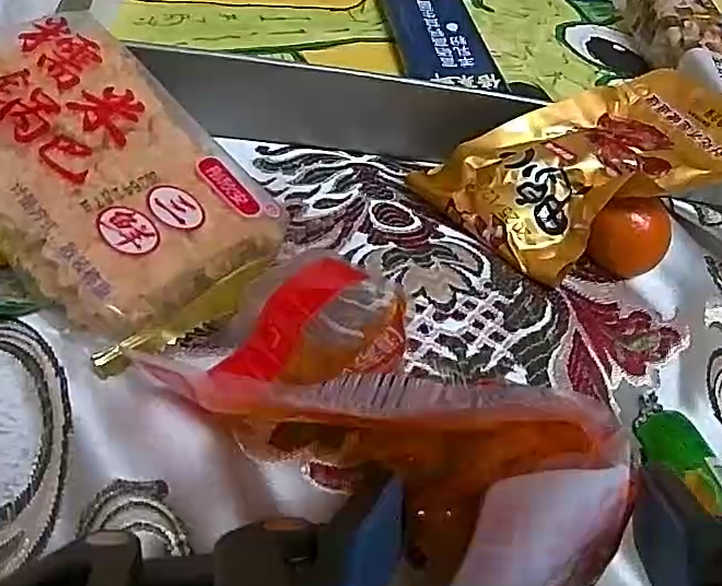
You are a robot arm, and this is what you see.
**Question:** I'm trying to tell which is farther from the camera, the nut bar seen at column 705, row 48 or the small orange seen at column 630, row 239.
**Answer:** the nut bar

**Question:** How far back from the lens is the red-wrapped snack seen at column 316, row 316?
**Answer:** roughly 18.9 centimeters

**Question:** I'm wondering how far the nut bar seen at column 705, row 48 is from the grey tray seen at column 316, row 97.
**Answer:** roughly 17.9 centimeters

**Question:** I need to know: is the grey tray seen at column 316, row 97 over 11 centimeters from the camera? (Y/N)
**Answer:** Y

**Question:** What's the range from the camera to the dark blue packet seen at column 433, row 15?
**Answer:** roughly 33.4 centimeters

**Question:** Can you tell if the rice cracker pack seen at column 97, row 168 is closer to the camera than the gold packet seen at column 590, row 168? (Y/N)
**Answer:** Y

